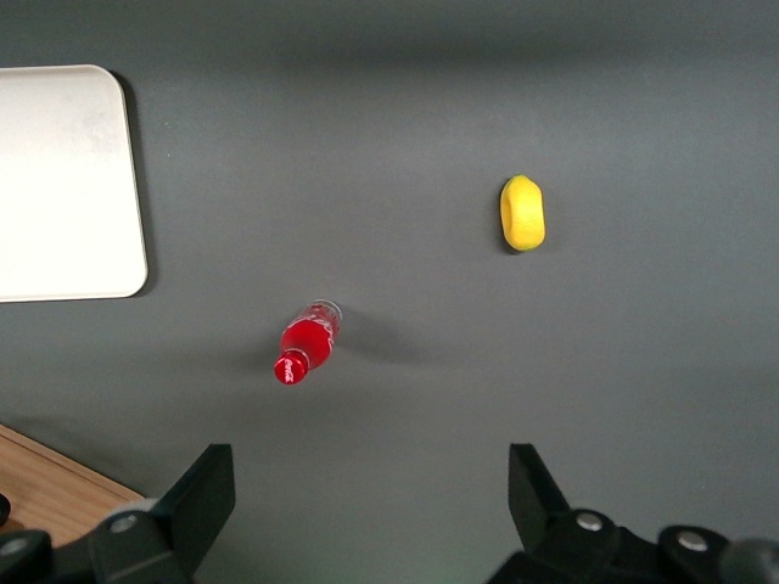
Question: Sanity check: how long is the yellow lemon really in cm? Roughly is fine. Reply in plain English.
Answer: About 9 centimeters.

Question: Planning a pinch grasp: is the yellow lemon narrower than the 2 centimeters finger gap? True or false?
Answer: false

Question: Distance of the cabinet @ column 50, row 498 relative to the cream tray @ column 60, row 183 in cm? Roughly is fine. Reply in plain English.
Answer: Somewhere around 38 centimeters.

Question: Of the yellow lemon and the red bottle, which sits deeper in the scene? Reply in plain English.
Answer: Probably the yellow lemon.

